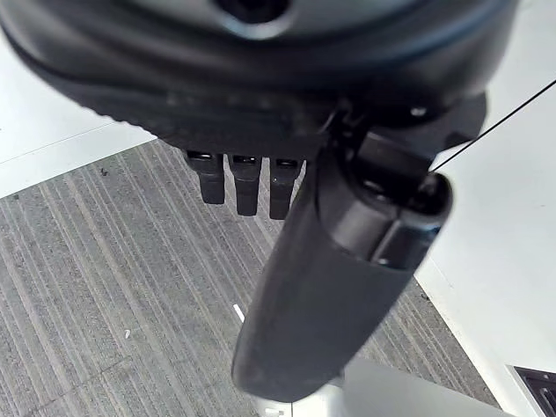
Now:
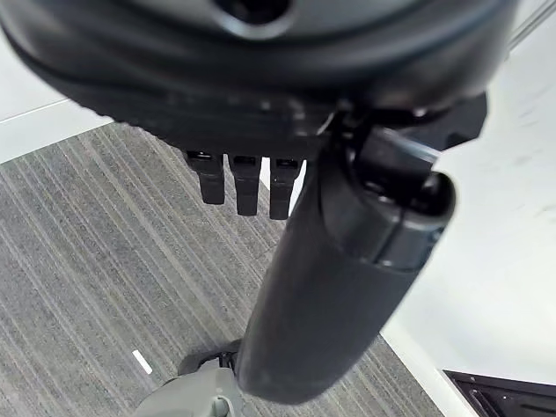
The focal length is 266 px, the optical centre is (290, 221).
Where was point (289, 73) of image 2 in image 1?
on the gripper
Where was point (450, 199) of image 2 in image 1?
on the gripper
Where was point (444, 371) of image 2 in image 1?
[515, 368]
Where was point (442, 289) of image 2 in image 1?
[532, 283]
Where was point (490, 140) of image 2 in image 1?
out of view
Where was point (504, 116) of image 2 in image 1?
out of view
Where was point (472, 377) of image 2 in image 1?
[546, 375]
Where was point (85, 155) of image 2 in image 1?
hidden
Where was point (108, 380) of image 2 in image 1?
[215, 324]
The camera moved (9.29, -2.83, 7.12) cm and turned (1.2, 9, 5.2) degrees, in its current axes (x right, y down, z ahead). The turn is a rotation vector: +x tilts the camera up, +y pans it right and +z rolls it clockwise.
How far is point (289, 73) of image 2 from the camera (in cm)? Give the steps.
Match in image 1: it moves with the camera, so can't triangulate
Depth by eye ~ 4.9 cm
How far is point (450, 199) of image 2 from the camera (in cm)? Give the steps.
Match in image 1: it moves with the camera, so can't triangulate
Depth by eye ~ 6.1 cm
